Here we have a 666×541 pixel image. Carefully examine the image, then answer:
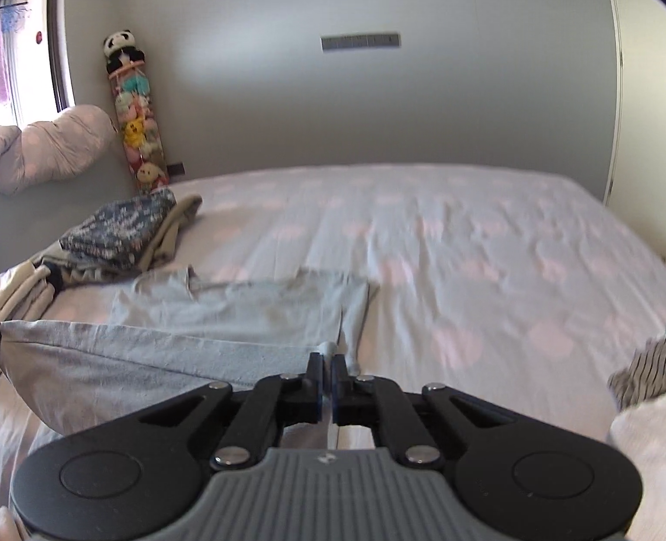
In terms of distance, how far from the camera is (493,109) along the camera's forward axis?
4.318ft

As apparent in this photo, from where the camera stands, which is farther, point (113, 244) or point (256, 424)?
point (113, 244)

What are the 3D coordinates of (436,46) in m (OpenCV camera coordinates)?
(0.495, -1.077, 1.239)

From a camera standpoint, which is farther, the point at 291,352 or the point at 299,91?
the point at 299,91

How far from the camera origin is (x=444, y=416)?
72mm

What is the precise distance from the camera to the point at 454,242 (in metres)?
0.591

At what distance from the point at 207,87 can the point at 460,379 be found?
1.870 m

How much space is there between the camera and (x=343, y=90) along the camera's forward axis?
144.1cm

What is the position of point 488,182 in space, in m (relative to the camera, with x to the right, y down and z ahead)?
(0.458, -0.265, 0.865)

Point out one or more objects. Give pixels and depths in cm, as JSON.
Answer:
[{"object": "raised hem", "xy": [139, 352], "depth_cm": 40.4}, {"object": "garment", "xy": [248, 300], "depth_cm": 48.7}]

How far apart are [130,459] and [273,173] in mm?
1102

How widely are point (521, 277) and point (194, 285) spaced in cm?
55.9

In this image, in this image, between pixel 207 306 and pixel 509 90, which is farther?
pixel 509 90

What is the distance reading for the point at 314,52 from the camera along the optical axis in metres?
1.364

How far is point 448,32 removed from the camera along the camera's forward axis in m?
1.186

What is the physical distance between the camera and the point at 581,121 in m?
1.194

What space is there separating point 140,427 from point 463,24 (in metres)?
1.773

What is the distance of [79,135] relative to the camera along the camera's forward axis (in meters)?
1.203
